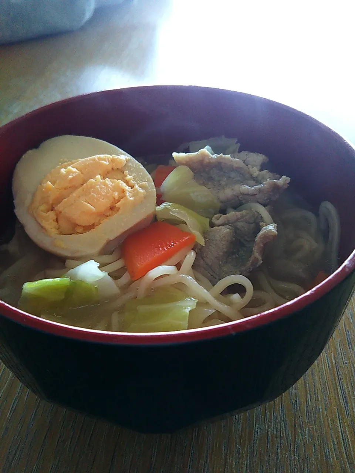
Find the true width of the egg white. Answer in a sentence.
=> A gripper closing on the egg white needs an opening of about 4.5cm.
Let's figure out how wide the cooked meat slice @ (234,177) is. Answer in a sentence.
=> The real width of the cooked meat slice @ (234,177) is roughly 2.2cm.
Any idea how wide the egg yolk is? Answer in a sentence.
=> The estimated width of the egg yolk is 2.5cm.
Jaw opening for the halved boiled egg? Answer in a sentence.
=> The halved boiled egg measures 4.4cm across.
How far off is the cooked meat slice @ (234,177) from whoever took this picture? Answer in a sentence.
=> The camera depth at the cooked meat slice @ (234,177) is 25.4cm.
